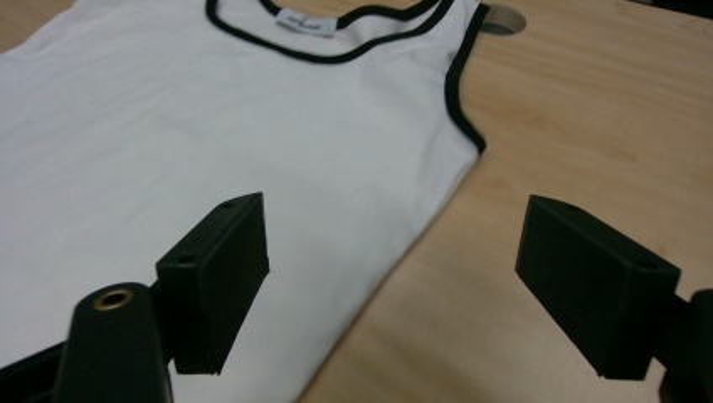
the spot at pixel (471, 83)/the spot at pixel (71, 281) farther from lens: The spot at pixel (471, 83)
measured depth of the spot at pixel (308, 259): 178 millimetres
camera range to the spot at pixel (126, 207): 196 millimetres
